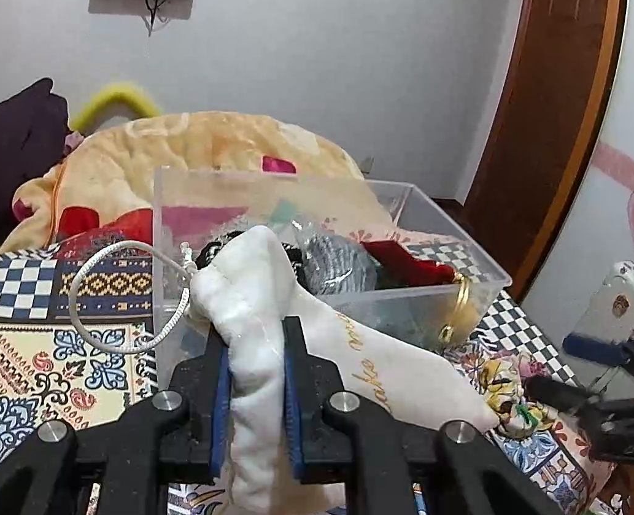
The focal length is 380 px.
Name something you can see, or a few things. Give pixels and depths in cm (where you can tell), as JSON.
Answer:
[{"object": "patterned bedspread", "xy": [24, 378], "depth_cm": 17.6}, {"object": "white cloth drawstring pouch", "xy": [264, 329], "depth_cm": 10.7}, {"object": "clear plastic storage bin", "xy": [472, 267]}]

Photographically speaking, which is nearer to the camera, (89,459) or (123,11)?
(89,459)

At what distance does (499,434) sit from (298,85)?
5.495ft

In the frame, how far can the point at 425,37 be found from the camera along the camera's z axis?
1736 mm

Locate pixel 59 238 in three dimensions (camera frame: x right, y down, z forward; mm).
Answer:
(-411, -26, 506)

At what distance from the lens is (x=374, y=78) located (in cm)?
176.0

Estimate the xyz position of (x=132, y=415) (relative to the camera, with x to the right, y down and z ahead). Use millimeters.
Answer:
(-37, 34, 68)

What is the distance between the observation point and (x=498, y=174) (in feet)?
7.277

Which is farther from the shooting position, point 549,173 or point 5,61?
point 549,173

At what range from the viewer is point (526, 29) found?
71.02 inches

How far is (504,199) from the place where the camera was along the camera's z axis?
2174 millimetres

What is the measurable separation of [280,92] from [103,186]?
1.195m

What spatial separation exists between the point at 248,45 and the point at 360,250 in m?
1.474

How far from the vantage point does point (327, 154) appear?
0.951 metres

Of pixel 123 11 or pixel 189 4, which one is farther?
pixel 189 4

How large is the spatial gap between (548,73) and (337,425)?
2.425 m

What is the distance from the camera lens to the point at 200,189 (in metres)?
0.303

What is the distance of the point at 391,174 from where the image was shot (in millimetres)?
2185
